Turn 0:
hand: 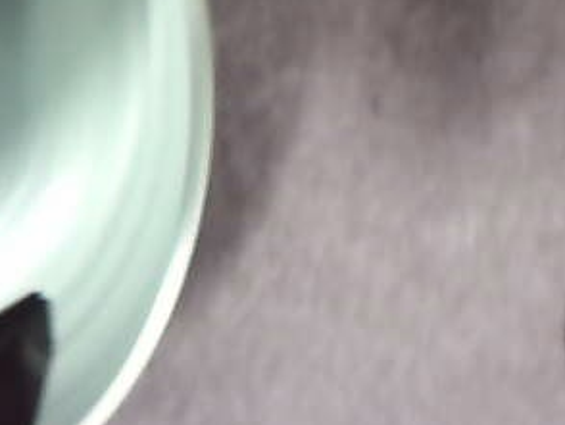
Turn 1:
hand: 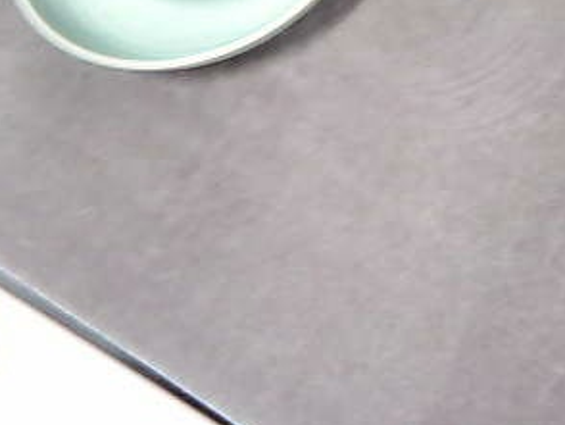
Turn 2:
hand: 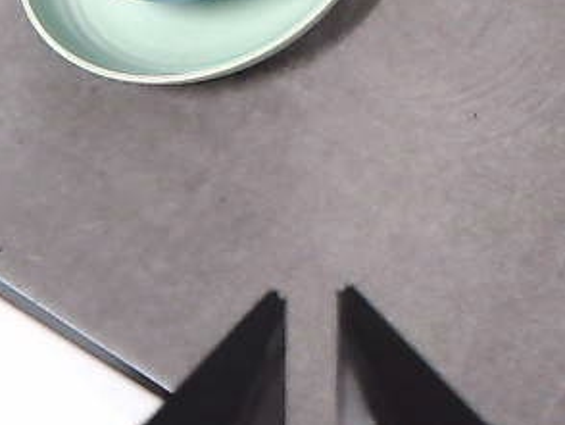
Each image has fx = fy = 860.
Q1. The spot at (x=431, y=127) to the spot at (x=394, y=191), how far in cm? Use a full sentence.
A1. The 3D distance between the spot at (x=431, y=127) and the spot at (x=394, y=191) comes to 3 cm.

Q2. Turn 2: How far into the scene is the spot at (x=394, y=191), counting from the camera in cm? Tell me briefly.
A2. The depth of the spot at (x=394, y=191) is 37 cm.

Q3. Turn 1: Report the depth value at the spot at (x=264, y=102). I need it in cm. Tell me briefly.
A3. The spot at (x=264, y=102) sits 40 cm from the camera.

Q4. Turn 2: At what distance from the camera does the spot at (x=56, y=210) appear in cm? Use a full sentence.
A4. Along the camera's viewing axis, the spot at (x=56, y=210) is 42 cm out.

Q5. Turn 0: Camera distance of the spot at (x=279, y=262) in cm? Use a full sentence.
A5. The spot at (x=279, y=262) has a depth from the camera of 17 cm.

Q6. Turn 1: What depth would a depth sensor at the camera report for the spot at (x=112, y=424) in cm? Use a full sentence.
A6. From the lens, the spot at (x=112, y=424) is about 37 cm away.

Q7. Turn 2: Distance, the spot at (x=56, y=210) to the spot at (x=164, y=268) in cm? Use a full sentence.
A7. The vector from the spot at (x=56, y=210) to the spot at (x=164, y=268) has a length of 7 cm.

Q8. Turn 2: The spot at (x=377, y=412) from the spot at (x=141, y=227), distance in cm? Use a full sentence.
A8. The actual distance between the spot at (x=377, y=412) and the spot at (x=141, y=227) is close to 32 cm.

